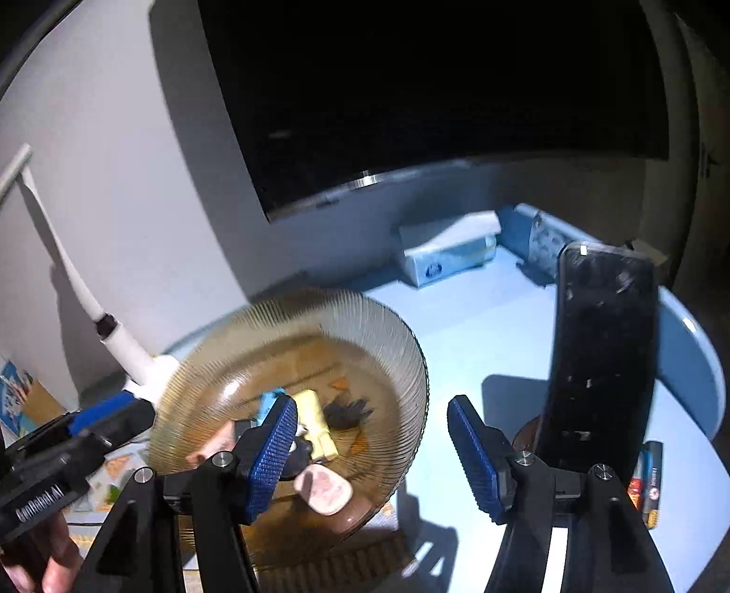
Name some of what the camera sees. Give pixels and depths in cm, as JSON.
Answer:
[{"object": "black remote", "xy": [602, 359], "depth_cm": 12.3}, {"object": "yellow block", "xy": [315, 424], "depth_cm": 24.3}, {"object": "bowl", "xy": [304, 357], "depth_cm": 32.9}, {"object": "tissue box", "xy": [441, 260], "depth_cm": 38.3}, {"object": "dark screen", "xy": [438, 95], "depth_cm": 24.5}]

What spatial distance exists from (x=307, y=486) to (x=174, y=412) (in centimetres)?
16.6

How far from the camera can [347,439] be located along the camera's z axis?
0.241 meters

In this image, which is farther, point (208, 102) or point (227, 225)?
point (227, 225)

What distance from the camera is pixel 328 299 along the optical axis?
0.306 m

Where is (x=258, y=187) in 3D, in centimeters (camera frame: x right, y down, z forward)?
(-10.3, -10.7, 25.6)

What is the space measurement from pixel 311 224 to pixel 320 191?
12.8cm

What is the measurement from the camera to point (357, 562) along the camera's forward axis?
14.7 centimetres

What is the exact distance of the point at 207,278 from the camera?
1.272 ft

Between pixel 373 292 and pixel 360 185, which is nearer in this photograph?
pixel 360 185

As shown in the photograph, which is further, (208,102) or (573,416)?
(208,102)

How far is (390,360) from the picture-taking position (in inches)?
10.76

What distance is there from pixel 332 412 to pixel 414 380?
0.100 metres

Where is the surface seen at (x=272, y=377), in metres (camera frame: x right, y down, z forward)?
(-0.108, 0.093, 0.315)

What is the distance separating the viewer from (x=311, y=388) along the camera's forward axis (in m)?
0.297

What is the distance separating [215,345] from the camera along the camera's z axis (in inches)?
11.89

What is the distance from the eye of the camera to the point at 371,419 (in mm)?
253

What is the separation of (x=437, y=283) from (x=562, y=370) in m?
0.272
